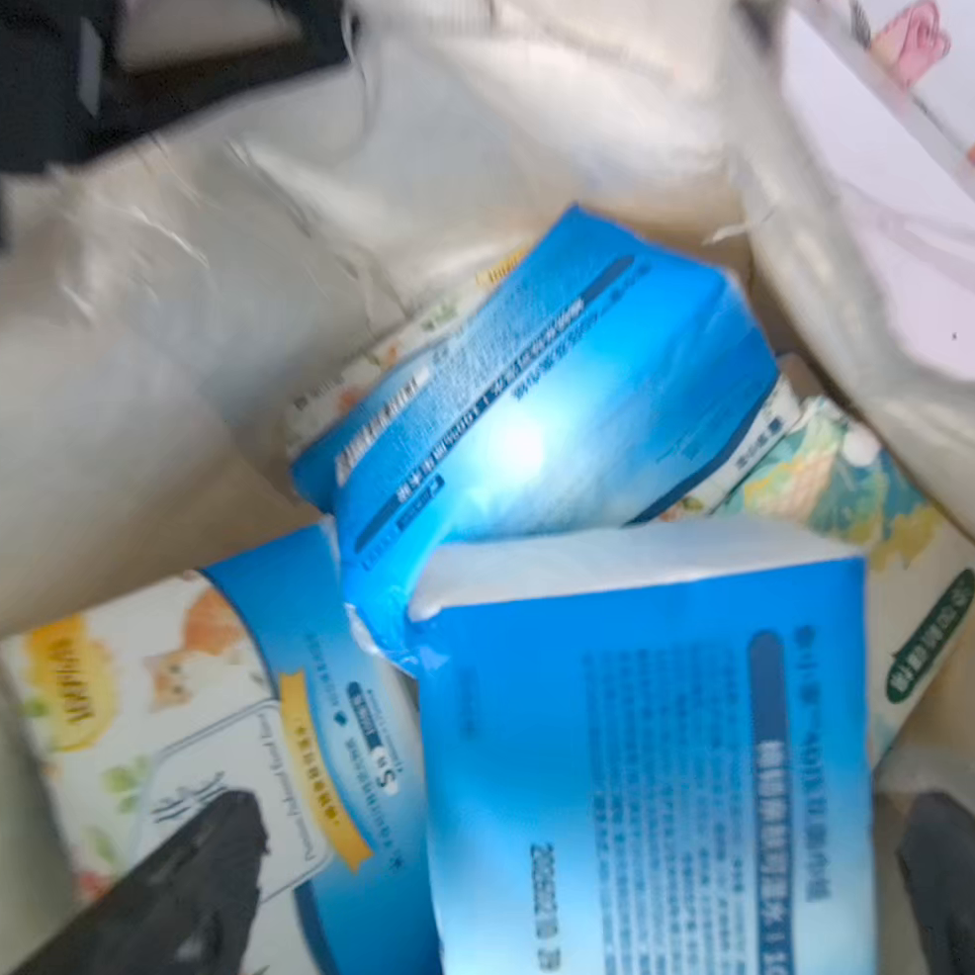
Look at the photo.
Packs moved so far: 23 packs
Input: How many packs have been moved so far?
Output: 23 packs
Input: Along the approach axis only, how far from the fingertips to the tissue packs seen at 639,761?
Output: 27 mm
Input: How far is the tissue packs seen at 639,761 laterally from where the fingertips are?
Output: Right: 10 mm
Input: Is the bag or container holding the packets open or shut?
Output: It is open at the top, with the packets visible inside.
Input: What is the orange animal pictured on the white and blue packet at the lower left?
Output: A cat
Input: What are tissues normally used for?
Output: They are used for wiping hands, faces or small spills.
